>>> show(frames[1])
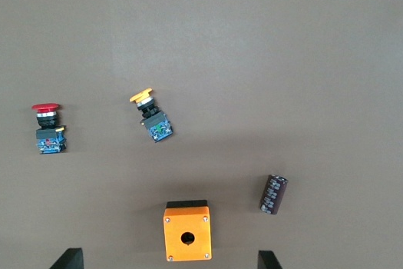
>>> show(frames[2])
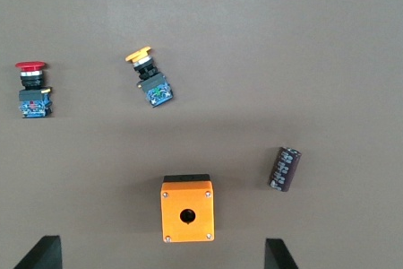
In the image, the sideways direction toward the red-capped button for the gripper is left.
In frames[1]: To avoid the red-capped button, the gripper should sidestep right.
